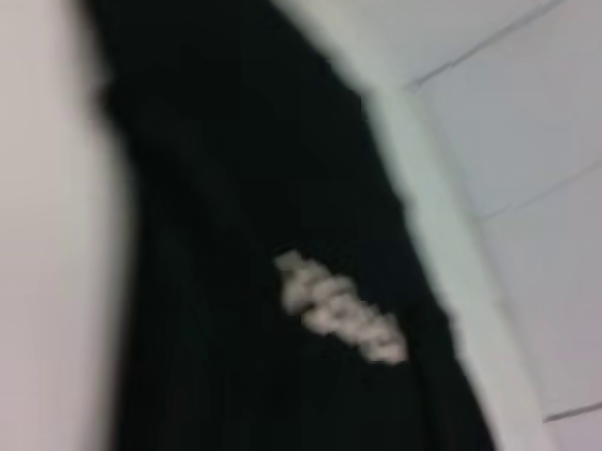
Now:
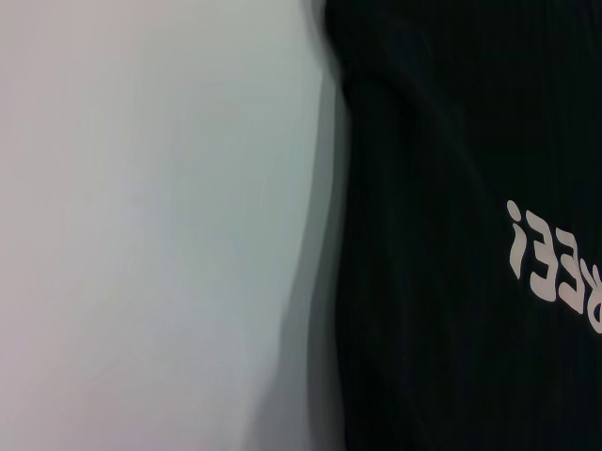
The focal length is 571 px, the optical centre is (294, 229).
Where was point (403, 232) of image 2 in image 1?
[163, 281]
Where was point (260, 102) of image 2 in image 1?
[20, 176]
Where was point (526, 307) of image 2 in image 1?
[284, 346]
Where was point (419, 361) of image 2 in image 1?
[184, 383]
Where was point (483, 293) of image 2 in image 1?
[243, 332]
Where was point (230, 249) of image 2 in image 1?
out of view
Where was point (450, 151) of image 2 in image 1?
[201, 219]
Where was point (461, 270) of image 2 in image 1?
[220, 313]
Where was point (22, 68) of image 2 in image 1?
out of view
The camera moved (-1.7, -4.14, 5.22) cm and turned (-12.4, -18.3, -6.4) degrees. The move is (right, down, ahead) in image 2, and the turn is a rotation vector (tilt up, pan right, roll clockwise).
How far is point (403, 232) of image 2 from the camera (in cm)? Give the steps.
Same point in image 1: (163, 281)
Lens distortion: small
With the camera's turn undone = (163, 281) rotated by (12.4, 18.3, 6.4) degrees = (350, 152)
Shift in y = 152 − 232 = -80 px
Pixels from centre = 152 − 229 = -77 px
Depth = (focal length × move down − pixels from centre × move ahead) ÷ shift = (571 × (-4.14) − (-77) × 5.22) ÷ (-80) = (-2363.94 − (-401.94)) ÷ (-80) = -1962 ÷ (-80) = 24.5 cm
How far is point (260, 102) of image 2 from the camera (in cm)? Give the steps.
Same point in image 1: (20, 176)
Lens distortion: small
With the camera's turn undone = (20, 176) rotated by (12.4, 18.3, 6.4) degrees = (227, 38)
Shift in y = 38 − 102 = -64 px
Pixels from centre = 38 − 229 = -191 px
Depth = (focal length × move down − pixels from centre × move ahead) ÷ shift = (571 × (-4.14) − (-191) × 5.22) ÷ (-64) = (-2363.94 − (-997.02)) ÷ (-64) = -1366.92 ÷ (-64) = 21.4 cm
